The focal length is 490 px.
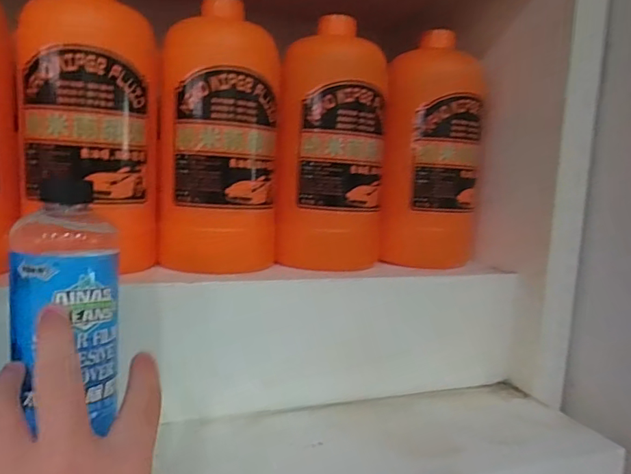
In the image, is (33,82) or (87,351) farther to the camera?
(33,82)

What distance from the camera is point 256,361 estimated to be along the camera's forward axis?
0.492 meters

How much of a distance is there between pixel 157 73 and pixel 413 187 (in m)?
0.273

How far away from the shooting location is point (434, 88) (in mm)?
499

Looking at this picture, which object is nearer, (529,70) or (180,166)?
(180,166)

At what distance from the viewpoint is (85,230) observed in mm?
310

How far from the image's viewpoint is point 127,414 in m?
0.267

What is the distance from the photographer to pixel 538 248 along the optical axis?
1.643 ft

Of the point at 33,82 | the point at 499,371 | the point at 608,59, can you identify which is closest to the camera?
the point at 33,82

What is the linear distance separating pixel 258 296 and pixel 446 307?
0.685 ft

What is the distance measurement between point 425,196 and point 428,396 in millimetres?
203

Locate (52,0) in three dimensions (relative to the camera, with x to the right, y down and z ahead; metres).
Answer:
(-0.215, -0.193, 0.403)

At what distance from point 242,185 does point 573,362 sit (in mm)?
371

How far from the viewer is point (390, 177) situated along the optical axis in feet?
1.730

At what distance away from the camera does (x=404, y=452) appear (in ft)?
1.326

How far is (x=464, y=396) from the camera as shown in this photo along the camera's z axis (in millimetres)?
501

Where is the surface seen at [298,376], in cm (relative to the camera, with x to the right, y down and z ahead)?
(-1.7, 14.4, 51.1)

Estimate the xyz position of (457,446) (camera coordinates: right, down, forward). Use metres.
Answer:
(0.117, 0.172, 0.406)

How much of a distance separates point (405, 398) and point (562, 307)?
7.20 inches

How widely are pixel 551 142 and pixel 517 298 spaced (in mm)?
163

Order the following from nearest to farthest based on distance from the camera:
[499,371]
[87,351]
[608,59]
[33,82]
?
[87,351] < [33,82] < [608,59] < [499,371]

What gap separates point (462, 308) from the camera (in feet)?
1.779

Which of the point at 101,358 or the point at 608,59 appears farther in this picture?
the point at 608,59
